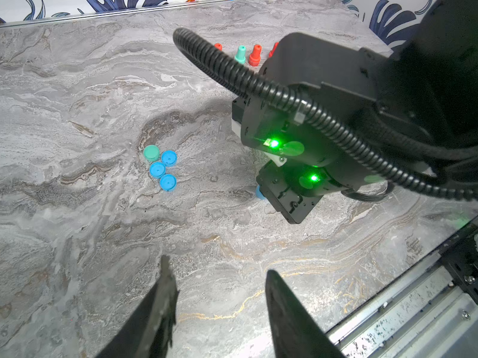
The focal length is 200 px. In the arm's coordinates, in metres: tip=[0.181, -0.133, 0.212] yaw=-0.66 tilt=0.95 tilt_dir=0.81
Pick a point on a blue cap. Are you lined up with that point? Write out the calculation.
Blue cap: pixel (168, 180)
Where the gripper would land if lowered straight down: (200, 280)
Offset right in the picture: about -0.056 m
Offset up in the picture: about 0.135 m
Picture right, in the arm's axes = (cos(yaw), sin(yaw)) = (cos(-0.66), sin(-0.66)) = (0.790, -0.613)
Picture up, in the arm's axes = (-sin(yaw), cos(yaw)) = (0.613, 0.790)
Move = offset right * picture right + offset up * picture up = -0.056 * (0.790, -0.613) + 0.135 * (0.613, 0.790) = (0.039, 0.141) m
Goal = tip + move = (0.181, -0.133) + (0.039, 0.141) = (0.220, 0.008) m
Length of the move = sqrt(0.039^2 + 0.141^2) = 0.146 m
Lined up (within 0.02 m)? 0.146 >= 0.02, so no
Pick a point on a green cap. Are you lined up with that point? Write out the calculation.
Green cap: pixel (150, 151)
Where the gripper would land if lowered straight down: (200, 280)
Offset right in the picture: about -0.092 m
Offset up in the picture: about 0.183 m
Picture right, in the arm's axes = (cos(yaw), sin(yaw)) = (cos(-0.66), sin(-0.66)) = (0.790, -0.613)
Picture up, in the arm's axes = (-sin(yaw), cos(yaw)) = (0.613, 0.790)
Move = offset right * picture right + offset up * picture up = -0.092 * (0.790, -0.613) + 0.183 * (0.613, 0.790) = (0.039, 0.201) m
Goal = tip + move = (0.181, -0.133) + (0.039, 0.201) = (0.220, 0.068) m
Length of the move = sqrt(0.039^2 + 0.201^2) = 0.205 m
Lined up (within 0.02 m)? 0.205 >= 0.02, so no
